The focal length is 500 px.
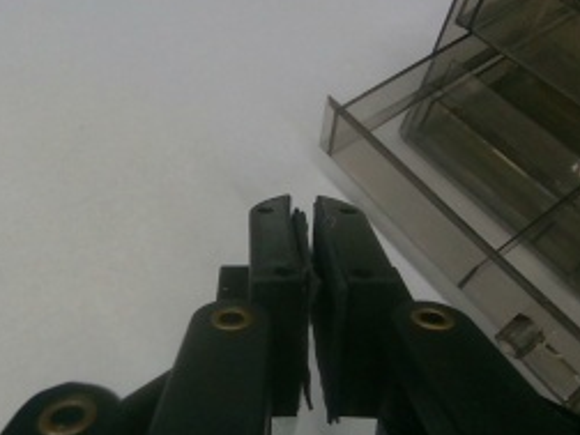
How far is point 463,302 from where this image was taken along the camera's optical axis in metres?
0.22

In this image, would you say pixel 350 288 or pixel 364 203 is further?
pixel 364 203

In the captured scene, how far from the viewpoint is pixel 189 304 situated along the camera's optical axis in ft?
0.67

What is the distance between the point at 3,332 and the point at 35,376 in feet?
0.08

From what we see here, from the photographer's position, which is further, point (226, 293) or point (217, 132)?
point (217, 132)

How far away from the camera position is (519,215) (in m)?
0.23

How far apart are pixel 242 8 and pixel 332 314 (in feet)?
0.91

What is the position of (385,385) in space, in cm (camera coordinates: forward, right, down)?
(7.7, 1.4, 2.5)

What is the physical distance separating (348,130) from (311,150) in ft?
0.23

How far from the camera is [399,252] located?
0.23 m

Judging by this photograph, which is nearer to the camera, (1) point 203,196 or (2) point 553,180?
(2) point 553,180

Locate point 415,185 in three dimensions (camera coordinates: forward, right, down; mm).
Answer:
(169, 41, -11)

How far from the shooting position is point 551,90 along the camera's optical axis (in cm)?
18.8

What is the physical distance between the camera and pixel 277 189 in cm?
24.0

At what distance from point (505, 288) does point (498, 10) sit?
0.10m

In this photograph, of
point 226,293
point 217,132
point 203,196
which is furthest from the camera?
point 217,132

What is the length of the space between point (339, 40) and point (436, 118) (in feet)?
0.32

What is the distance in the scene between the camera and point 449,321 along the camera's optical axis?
0.07 meters

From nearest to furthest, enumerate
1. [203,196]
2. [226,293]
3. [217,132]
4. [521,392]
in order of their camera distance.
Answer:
[521,392]
[226,293]
[203,196]
[217,132]

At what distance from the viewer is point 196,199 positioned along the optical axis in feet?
0.77

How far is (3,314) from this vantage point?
0.20 metres

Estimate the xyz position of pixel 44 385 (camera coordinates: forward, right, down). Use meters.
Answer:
(0.182, -0.093, 0.063)

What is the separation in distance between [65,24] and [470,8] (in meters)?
0.23
